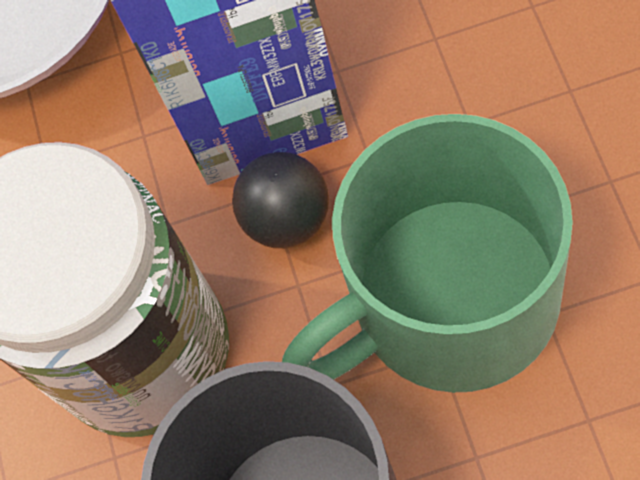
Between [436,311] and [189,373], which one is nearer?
[189,373]

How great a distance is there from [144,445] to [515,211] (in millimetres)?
177

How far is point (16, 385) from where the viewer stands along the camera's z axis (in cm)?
50.7

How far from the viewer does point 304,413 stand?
17.45 inches

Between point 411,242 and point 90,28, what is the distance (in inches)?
6.50

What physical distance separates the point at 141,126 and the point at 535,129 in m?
0.174

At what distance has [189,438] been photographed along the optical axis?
0.412m

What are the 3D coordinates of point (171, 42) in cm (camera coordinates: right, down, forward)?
(-5.2, -6.9, 42.7)

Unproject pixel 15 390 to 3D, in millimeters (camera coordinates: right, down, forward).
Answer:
(-126, 62, 506)

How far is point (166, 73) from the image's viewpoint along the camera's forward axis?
1.454 ft

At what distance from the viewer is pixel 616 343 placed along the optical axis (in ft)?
1.576

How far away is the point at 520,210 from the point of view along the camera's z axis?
48.8 centimetres

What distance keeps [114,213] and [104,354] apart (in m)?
0.046

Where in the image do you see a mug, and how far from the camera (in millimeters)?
(446,256), 499 millimeters

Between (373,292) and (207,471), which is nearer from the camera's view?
(207,471)

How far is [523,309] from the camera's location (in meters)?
0.411

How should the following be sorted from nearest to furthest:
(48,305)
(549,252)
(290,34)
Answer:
(48,305)
(290,34)
(549,252)

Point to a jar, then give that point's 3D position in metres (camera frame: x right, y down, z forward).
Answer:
(100, 291), at (-0.068, 0.016, 0.380)

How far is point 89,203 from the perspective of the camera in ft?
1.286
